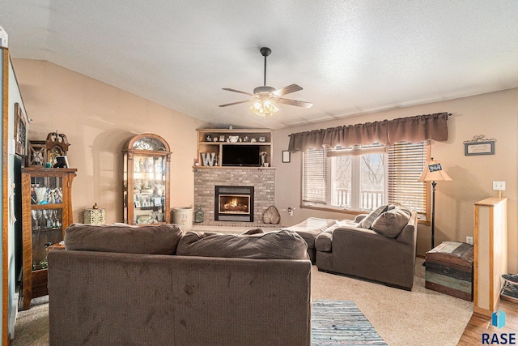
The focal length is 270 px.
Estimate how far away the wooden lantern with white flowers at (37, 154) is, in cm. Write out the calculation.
Edge pixels: (36, 140), (36, 165)
True size ≈ 37.3 cm
Size in pixels = 165 − 140 = 25 px
Distance from the camera = focal length × true size ÷ size in pixels = 270 × 37.3 ÷ 25 = 402.8 cm
